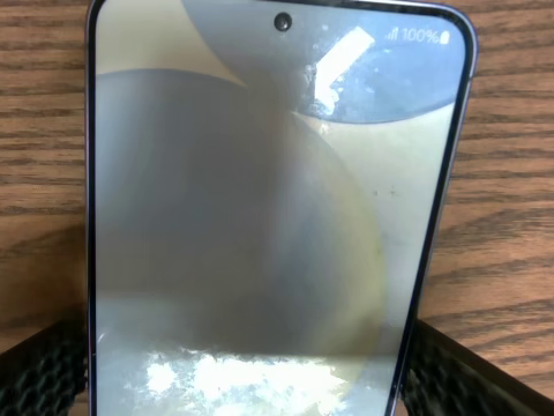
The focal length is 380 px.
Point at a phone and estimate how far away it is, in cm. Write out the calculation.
Location: (277, 108)
Edges: (88, 207), (441, 207)
Apparent size = 441 - 88 = 353 px
Real size ≈ 7.5 cm
Distance = focal length × real size / apparent size = 380 × 7.5 / 353 = 8.1 cm
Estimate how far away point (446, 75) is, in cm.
7.2
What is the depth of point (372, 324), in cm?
8.6
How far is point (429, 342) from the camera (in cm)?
8.0
